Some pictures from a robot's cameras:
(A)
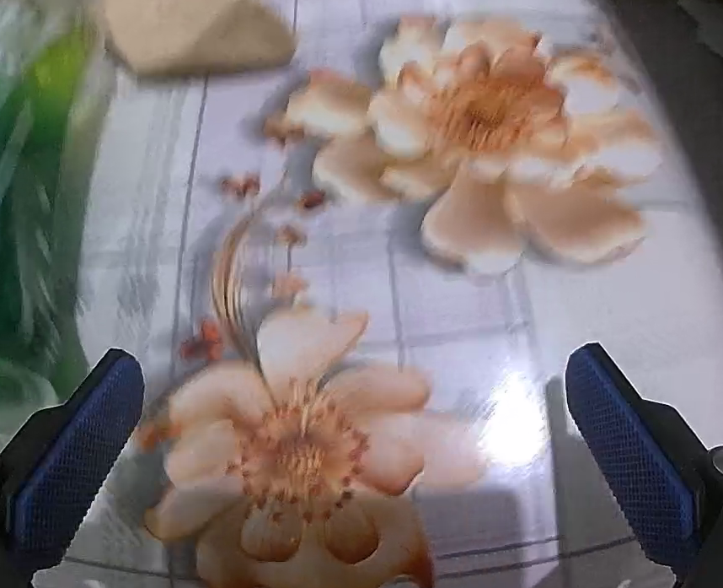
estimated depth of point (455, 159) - 140 millimetres
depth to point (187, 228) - 138 millimetres
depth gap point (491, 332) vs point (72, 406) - 35 millimetres
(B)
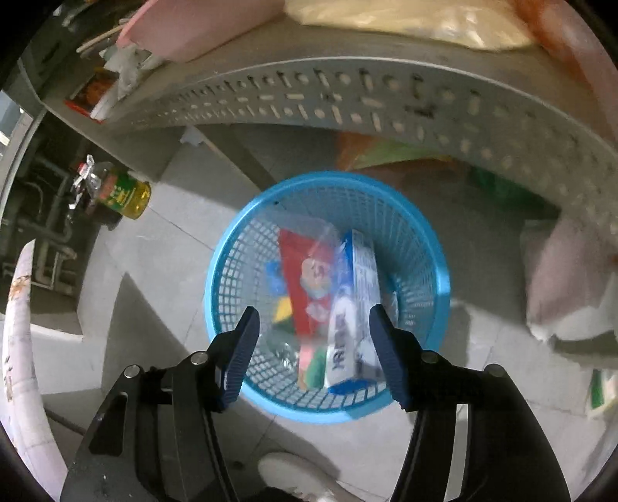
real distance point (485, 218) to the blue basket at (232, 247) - 437 millimetres
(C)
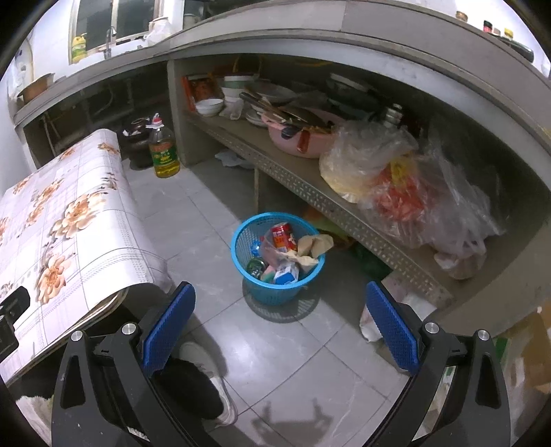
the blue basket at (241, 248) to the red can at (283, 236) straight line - 122 millimetres
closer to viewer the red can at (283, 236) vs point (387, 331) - point (387, 331)
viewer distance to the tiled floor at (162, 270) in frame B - 623 millimetres
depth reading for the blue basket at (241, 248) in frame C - 585 millimetres
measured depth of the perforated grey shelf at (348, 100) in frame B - 123 millimetres
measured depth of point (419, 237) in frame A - 132 millimetres
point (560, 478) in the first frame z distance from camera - 105 millimetres
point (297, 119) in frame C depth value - 544 millimetres
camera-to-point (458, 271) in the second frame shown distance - 360 millimetres
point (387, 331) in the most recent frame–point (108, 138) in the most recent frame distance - 821 millimetres
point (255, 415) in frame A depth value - 117 millimetres
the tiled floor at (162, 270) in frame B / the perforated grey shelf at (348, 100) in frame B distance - 716 millimetres
